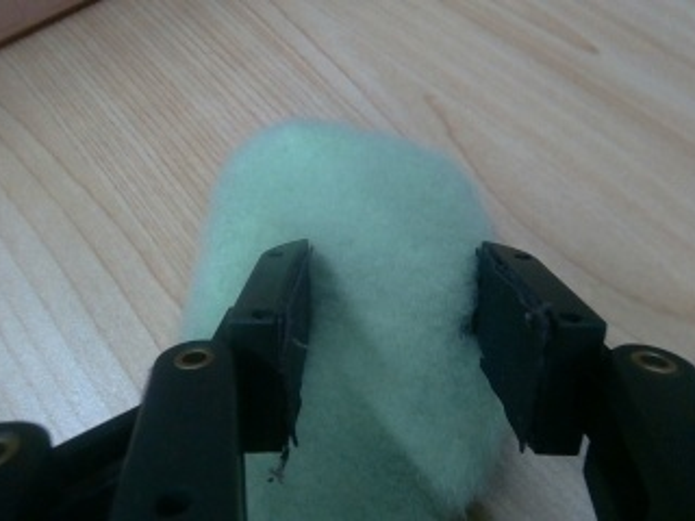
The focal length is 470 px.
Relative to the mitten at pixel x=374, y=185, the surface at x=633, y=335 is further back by 23 millimetres.
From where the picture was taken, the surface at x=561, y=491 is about 100 millimetres away.
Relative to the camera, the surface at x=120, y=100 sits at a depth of 151 millimetres.
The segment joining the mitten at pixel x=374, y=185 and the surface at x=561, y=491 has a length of 76 millimetres.
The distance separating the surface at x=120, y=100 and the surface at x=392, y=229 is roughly 113 millimetres.
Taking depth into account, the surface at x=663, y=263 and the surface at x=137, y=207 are 144 millimetres apart.
